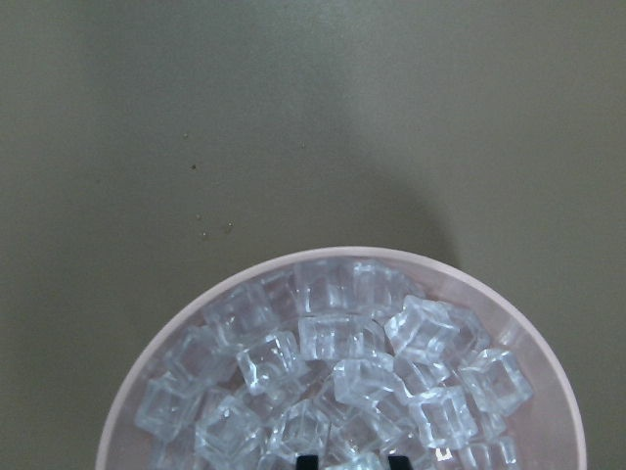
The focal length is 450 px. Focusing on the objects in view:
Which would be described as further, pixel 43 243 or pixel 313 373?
pixel 43 243

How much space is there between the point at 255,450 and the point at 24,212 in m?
0.184

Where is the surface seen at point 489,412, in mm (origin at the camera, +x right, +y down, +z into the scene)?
(85, 87, 220)

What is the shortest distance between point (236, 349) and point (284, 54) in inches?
6.52

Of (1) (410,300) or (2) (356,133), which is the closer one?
(1) (410,300)

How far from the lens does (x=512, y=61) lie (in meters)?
0.270

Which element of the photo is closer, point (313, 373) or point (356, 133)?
point (313, 373)

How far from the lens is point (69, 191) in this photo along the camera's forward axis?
0.848 feet

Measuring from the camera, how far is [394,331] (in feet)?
0.705

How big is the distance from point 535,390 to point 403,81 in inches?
7.03

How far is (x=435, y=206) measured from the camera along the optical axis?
0.276 meters

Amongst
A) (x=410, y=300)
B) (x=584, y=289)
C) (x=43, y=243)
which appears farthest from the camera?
(x=584, y=289)

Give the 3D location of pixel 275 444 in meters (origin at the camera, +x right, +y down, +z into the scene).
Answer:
(-0.020, 0.106, 0.229)

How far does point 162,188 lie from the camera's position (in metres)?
0.262

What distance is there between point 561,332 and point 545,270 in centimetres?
4.2

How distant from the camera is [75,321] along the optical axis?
26.6 cm

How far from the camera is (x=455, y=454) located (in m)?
0.225

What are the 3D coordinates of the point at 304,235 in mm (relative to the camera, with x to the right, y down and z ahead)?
(-6, 1, 272)

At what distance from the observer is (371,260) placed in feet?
0.620

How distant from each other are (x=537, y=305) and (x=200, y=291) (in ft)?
0.691

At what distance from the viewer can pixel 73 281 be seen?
0.264 m

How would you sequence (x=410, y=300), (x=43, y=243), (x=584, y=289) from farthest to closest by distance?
1. (x=584, y=289)
2. (x=43, y=243)
3. (x=410, y=300)

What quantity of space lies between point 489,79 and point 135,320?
0.837 ft
